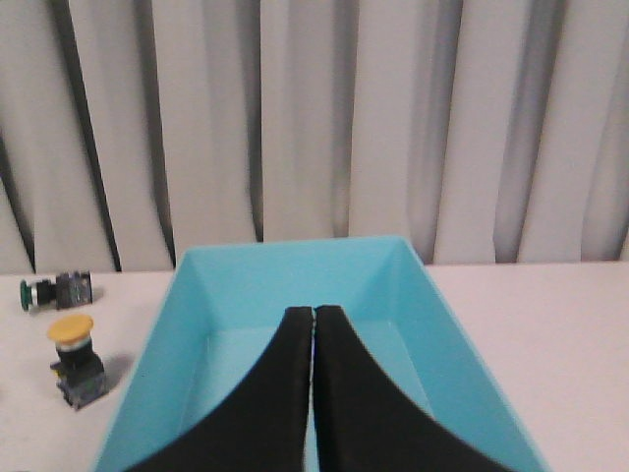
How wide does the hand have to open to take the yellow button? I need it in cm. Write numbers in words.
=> Three centimetres.
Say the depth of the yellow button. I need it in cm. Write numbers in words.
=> Forty-three centimetres.
